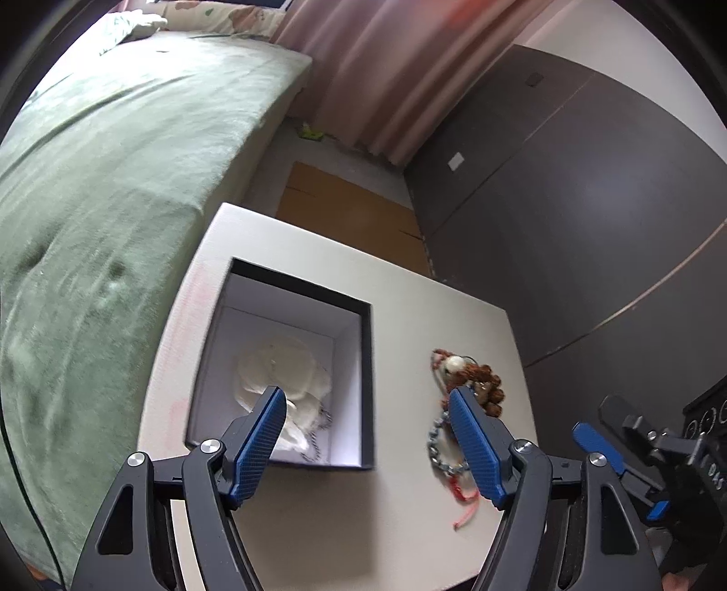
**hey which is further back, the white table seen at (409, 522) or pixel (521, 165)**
It's pixel (521, 165).

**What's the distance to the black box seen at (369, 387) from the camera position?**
The black box seen at (369, 387) sits about 0.166 m away.

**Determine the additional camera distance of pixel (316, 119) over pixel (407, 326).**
It's 0.899 m deeper.

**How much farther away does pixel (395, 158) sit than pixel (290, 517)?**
Pixel (395, 158) is 1.272 m farther back.

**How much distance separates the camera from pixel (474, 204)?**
0.981 m from the camera.

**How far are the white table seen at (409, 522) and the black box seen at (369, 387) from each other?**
~0.126 m

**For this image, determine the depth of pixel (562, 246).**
Depth: 0.624 m.

